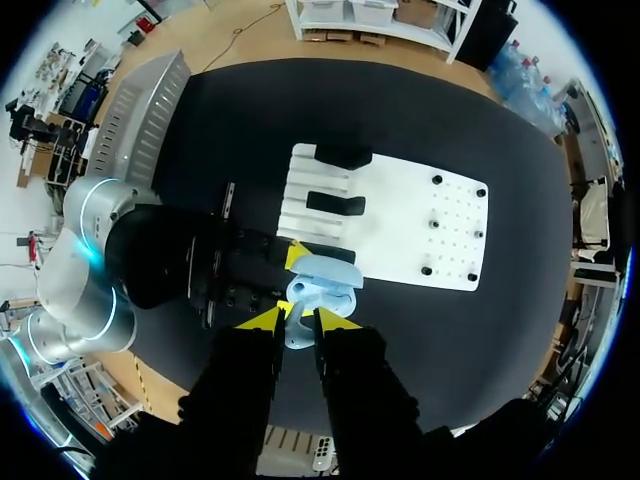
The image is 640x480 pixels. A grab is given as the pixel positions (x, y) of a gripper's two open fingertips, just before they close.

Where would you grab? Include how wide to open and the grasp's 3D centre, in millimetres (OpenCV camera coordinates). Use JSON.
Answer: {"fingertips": [[332, 223], [338, 189]], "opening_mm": 42, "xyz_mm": [34, -32, 250]}

